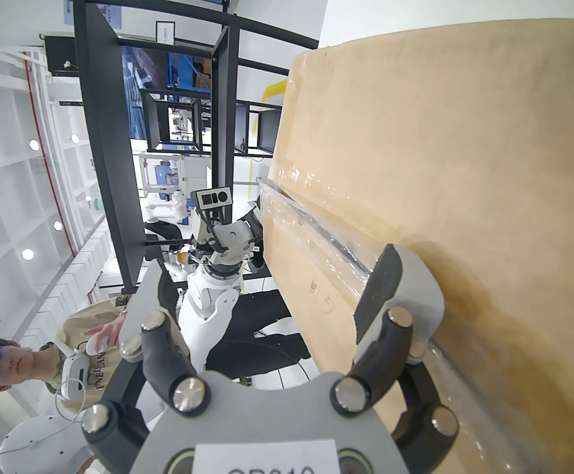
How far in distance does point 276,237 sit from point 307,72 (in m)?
0.163

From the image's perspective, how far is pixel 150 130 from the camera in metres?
1.252

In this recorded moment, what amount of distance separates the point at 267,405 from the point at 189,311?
43.6 cm

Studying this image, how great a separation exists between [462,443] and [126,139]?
947 millimetres

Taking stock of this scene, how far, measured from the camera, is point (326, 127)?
154 mm

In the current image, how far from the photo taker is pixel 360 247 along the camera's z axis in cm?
13.1

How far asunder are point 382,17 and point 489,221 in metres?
0.370

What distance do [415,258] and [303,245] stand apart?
118 millimetres

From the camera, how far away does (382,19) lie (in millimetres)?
279

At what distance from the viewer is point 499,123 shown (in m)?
0.069

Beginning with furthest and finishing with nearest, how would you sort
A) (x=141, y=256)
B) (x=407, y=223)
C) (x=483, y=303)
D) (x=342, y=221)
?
(x=141, y=256) > (x=342, y=221) > (x=407, y=223) > (x=483, y=303)

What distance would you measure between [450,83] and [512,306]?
89mm

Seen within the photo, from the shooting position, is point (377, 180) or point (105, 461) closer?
point (105, 461)

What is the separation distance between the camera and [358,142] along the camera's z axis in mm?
129

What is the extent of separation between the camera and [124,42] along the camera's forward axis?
2.048 ft

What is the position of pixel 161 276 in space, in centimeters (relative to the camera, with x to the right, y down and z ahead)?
(-5.3, 1.9, 9.8)

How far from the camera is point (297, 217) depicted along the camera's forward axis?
0.662ft

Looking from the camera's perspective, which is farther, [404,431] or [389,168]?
[389,168]

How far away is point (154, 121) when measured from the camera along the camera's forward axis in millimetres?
1308

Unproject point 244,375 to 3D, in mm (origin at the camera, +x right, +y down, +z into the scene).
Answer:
(-143, 582, 884)

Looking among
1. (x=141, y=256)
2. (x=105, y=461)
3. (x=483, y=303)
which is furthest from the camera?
(x=141, y=256)

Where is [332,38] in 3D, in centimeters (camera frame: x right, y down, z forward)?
(10.2, -37.3, 38.9)
